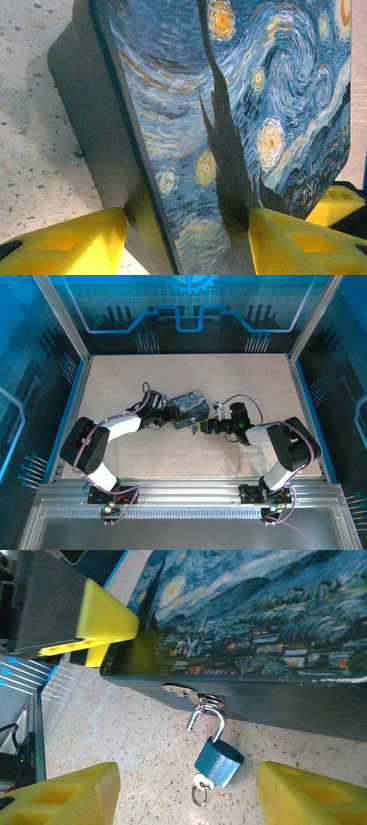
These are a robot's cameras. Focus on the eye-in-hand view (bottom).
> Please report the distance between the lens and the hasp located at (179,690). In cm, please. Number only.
11.1
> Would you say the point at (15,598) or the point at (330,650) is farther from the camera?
point at (15,598)
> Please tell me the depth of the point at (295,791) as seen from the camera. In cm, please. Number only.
6.6
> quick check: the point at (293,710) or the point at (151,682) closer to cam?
point at (293,710)
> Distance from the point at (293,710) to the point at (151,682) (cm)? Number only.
7.0
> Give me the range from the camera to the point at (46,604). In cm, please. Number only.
12.4
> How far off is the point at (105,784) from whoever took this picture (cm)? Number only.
8.0
